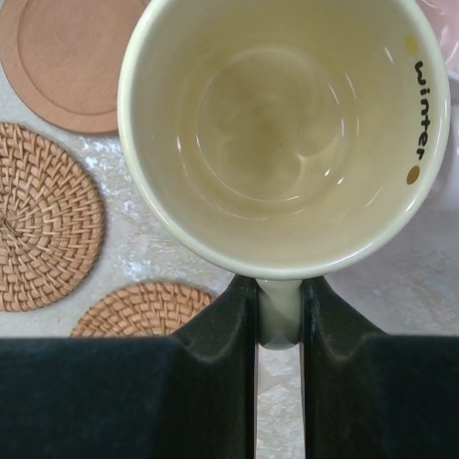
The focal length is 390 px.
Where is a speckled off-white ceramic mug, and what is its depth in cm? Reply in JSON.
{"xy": [284, 105], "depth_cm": 14.5}
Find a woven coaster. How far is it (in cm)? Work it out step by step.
Location: (30, 205)
Endpoints: (31, 131), (31, 309)
Span in pixels = 309 − 131 = 178 px
True span ≈ 9.4 cm
Distance = focal length × true span ÷ span in pixels = 390 × 9.4 ÷ 178 = 20.6 cm
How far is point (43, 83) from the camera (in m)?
0.198
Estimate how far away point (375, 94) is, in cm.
11.8
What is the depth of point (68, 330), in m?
0.217
